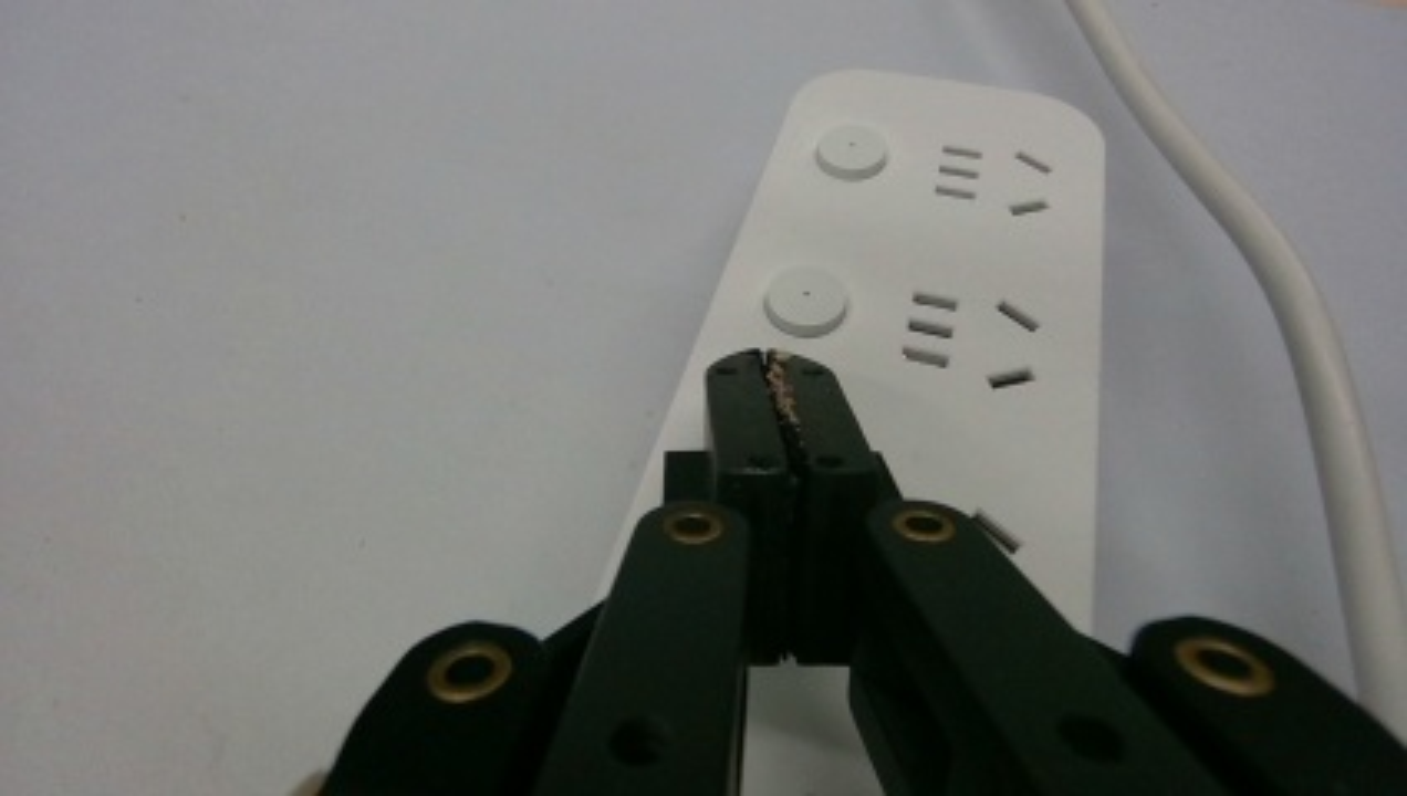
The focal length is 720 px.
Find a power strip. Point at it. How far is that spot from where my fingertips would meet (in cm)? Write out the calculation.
Where the fingertips would meet: pixel (759, 439), depth ≈ 11.2 cm
Power strip: pixel (917, 270), depth ≈ 13.3 cm
Ahead = object depth - fingertip depth = 13.3 - 11.2 = 2.1 cm
Right of the fingertips ≈ 3.1 cm
Down from the fingertips ≈ -3.0 cm
Total distance = √(ahead² + right² + down²) = √(2.1² + 3.1² + (-3.0)²) = 4.8 cm
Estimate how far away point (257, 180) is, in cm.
20.4
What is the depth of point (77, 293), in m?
0.18
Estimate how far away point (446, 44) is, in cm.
24.0
